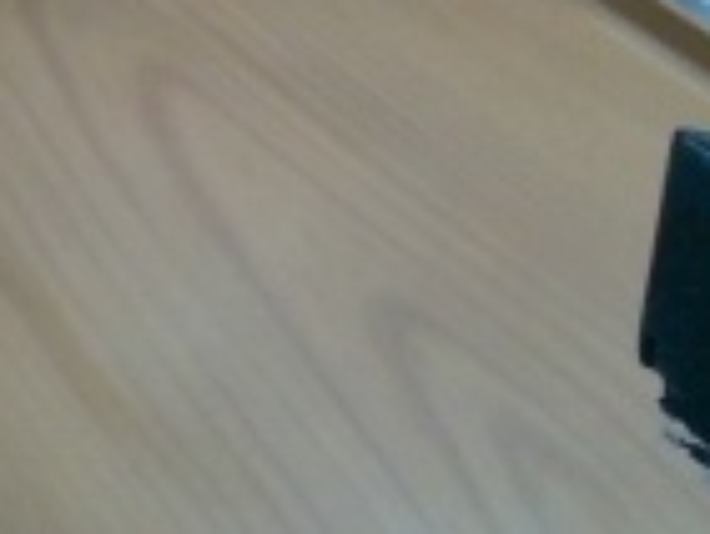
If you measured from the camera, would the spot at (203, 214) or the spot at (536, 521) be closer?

spot at (536, 521)

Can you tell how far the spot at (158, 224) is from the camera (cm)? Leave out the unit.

27.4

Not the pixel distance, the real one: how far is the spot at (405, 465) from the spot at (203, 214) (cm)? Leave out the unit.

8.0

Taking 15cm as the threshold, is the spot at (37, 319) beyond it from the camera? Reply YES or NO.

YES

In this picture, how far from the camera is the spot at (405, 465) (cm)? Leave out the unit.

24.2

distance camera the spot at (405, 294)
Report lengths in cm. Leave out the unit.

26.7

